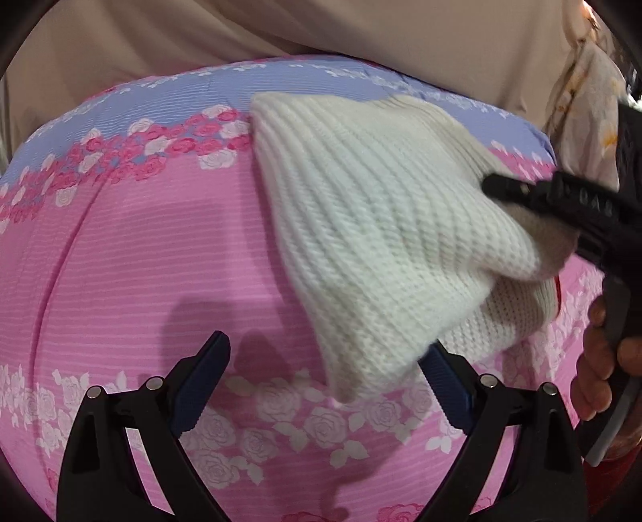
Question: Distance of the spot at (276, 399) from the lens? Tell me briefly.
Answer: About 125mm from the camera.

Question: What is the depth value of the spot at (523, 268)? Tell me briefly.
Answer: 94mm, roughly.

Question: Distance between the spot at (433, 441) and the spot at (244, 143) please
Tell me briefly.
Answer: roughly 298mm

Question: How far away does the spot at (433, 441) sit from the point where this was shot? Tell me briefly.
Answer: Somewhere near 117mm.

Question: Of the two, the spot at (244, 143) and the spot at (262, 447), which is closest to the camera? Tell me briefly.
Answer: Closer: the spot at (262, 447)

